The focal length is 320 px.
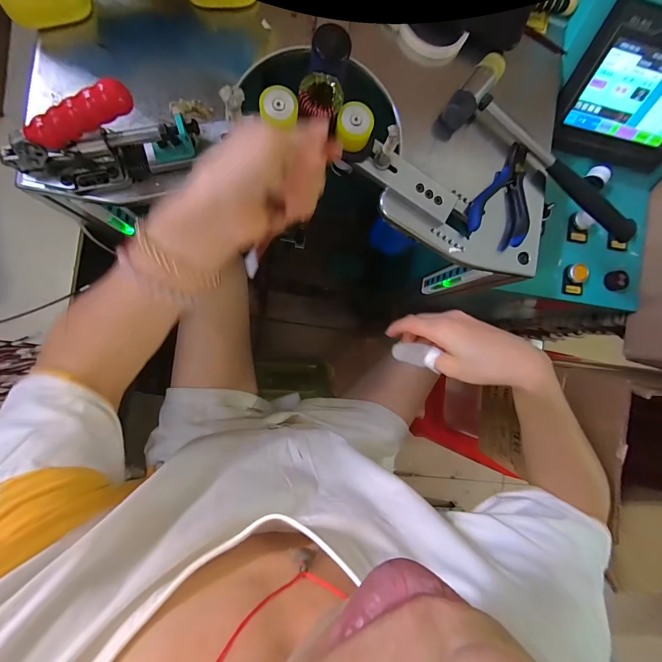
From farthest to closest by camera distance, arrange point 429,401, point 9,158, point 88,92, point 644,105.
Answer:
point 429,401
point 644,105
point 9,158
point 88,92

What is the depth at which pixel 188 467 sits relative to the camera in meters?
0.295

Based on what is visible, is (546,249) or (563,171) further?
(546,249)

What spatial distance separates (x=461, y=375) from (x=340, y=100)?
0.947 feet

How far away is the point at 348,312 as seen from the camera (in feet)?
3.445

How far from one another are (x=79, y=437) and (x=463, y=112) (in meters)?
0.466

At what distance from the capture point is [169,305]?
0.805ft

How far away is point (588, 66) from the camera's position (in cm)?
37.9

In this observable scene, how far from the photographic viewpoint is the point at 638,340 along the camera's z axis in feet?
1.581

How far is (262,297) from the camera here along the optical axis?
105.0 centimetres

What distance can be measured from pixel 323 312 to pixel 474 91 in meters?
0.770

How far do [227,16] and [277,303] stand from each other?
77.3 cm

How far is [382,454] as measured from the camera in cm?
57.8

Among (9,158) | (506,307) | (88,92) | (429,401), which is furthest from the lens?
(429,401)

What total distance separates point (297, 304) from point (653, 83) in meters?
0.866

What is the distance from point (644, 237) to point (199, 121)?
0.636 metres

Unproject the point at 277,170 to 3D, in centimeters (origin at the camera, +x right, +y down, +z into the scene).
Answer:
(-3.8, -11.3, 22.1)

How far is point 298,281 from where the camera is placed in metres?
1.031

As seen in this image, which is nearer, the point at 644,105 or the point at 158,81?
the point at 158,81

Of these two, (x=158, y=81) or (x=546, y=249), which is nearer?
(x=158, y=81)

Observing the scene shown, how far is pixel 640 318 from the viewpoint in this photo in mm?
479

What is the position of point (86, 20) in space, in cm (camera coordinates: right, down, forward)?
(-24.1, -30.7, 31.2)

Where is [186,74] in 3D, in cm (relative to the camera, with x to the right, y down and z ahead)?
(-15.0, -26.7, 32.8)
